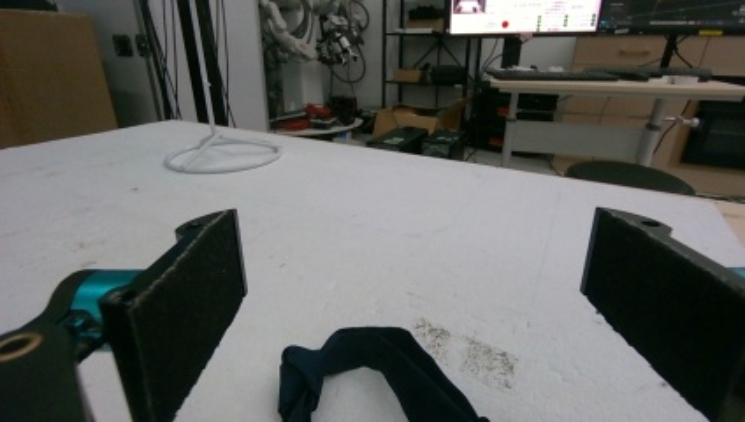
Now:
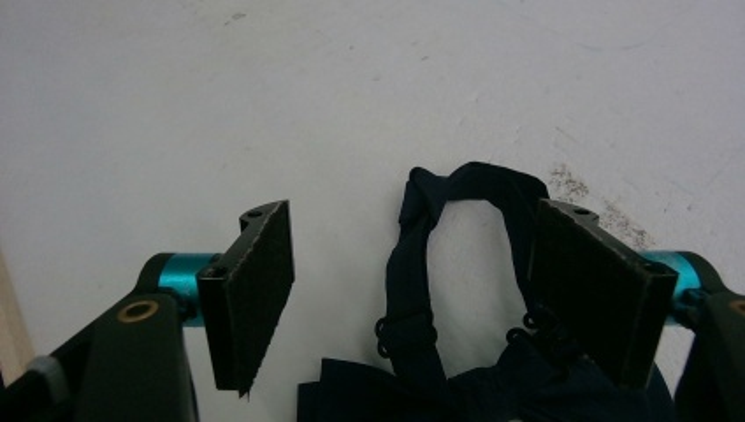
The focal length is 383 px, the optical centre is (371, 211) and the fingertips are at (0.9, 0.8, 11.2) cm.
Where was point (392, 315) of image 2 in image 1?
out of view
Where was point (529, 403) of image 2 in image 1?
out of view
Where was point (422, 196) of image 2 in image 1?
[298, 373]
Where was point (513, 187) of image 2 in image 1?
[387, 343]
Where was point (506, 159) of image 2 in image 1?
[373, 326]
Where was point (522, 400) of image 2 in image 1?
out of view
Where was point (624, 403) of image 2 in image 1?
out of view
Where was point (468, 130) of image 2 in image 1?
[332, 312]
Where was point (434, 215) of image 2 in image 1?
[315, 389]
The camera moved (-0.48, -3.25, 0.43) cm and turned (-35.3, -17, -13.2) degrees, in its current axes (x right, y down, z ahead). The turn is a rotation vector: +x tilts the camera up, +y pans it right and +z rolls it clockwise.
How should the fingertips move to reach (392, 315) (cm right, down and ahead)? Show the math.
Match in image 1: out of view, so can't triangulate
Estimated depth ≈ 13.4 cm
Right of the camera = (x - centre x) × depth / focal length = (392 - 371) × 13.4 / 383 = 0.7 cm
Down from the camera = (y - centre y) × depth / focal length = (315 - 211) × 13.4 / 383 = 3.6 cm
Offset = (right, down, depth) - fingertips = (0.7, 3.6, 13.4) - (0.9, 0.8, 11.2) = (-0.2, 2.8, 2.2) cm
Is that point where the fingertips would close? no
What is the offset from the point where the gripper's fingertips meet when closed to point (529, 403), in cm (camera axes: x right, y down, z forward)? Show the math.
Match in image 1: out of view, so can't triangulate
Estimated depth ≈ 10.6 cm
Right of the camera = (x - centre x) × depth / focal length = (529 - 371) × 10.6 / 383 = 4.4 cm
Down from the camera = (y - centre y) × depth / focal length = (403 - 211) × 10.6 / 383 = 5.3 cm
Offset = (right, down, depth) - fingertips = (4.4, 5.3, 10.6) - (0.9, 0.8, 11.2) = (3.5, 4.5, -0.6) cm
Is that point where the fingertips would close? no
